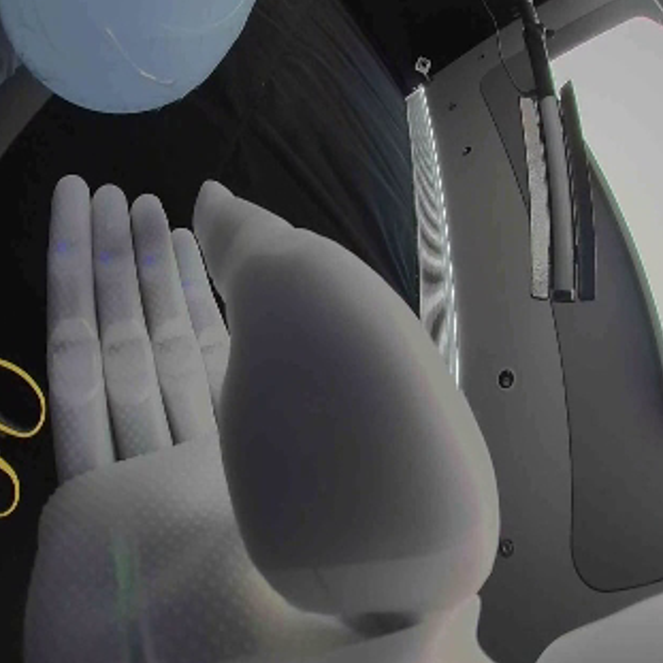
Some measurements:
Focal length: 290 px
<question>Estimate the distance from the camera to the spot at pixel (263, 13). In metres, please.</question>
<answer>1.09</answer>
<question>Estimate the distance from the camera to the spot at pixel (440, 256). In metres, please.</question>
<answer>1.84</answer>
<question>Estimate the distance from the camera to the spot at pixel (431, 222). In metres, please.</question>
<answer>1.98</answer>
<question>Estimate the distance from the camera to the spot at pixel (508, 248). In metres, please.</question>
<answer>1.52</answer>
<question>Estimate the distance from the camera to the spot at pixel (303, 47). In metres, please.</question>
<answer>1.32</answer>
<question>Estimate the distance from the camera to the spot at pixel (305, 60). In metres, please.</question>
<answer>1.31</answer>
